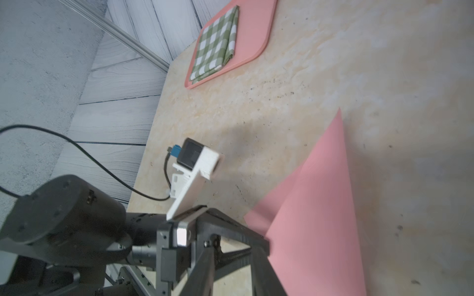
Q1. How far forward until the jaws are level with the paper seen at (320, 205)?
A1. 2.7 inches

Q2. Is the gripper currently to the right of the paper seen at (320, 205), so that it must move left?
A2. no

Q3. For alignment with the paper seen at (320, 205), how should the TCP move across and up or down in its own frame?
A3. right 3.5 inches, down 1.2 inches

